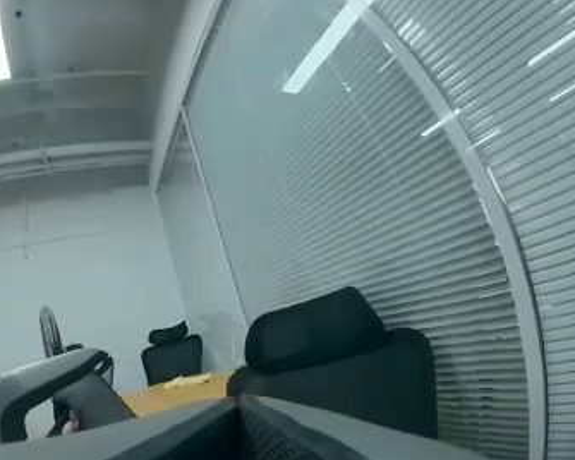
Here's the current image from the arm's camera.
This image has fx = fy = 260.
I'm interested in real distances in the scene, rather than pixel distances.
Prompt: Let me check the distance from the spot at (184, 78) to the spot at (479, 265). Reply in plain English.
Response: The estimated distance from the spot at (479, 265) to the spot at (184, 78) is 1774 mm.

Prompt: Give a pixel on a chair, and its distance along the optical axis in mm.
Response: (340, 347), 600 mm

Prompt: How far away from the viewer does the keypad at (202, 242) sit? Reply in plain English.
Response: This photo doesn't show any keypad.

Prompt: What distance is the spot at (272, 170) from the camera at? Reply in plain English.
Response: In camera coordinates, the spot at (272, 170) has a depth of 978 mm.

